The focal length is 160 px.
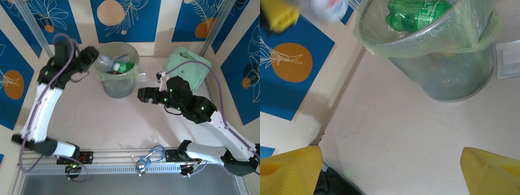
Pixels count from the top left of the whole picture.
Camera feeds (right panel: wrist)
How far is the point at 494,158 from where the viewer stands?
2.99 inches

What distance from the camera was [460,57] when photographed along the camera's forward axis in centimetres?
29.2

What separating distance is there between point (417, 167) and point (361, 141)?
0.234 metres

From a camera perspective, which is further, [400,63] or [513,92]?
[513,92]

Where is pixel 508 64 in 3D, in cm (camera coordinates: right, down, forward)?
(30.5, -8.4, 40.5)

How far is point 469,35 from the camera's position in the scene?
235mm

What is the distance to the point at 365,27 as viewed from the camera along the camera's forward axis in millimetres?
354

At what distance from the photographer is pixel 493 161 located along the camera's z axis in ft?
0.236

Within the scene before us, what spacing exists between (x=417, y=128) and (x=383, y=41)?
265 mm

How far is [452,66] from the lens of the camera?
307 mm

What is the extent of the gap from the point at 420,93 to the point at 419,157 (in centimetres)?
20.2

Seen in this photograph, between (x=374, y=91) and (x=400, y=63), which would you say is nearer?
(x=400, y=63)

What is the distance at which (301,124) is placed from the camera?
71.8cm

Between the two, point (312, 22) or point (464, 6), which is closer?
point (464, 6)

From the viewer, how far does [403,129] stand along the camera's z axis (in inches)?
19.75

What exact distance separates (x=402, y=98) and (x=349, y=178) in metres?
0.324

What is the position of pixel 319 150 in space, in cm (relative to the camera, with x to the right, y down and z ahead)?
(-4.0, 3.0, 9.2)
